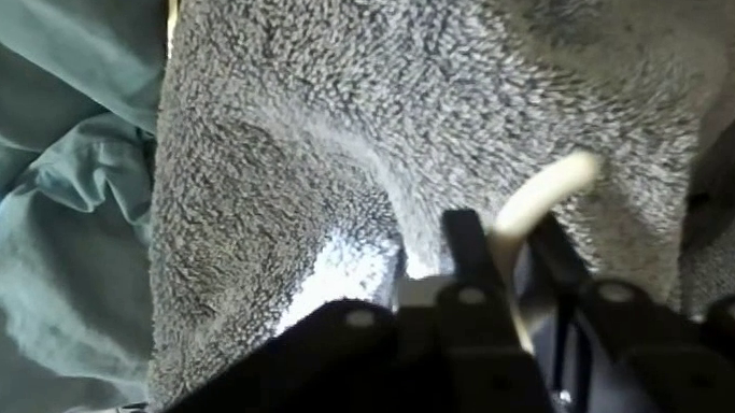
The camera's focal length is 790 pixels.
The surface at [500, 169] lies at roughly 8.1 in from the camera.
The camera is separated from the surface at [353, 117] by 8.4 in.
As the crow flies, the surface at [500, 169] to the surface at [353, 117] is 1.6 in.
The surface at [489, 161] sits 8.1 in from the camera.
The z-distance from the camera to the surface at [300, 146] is 9.5 in.
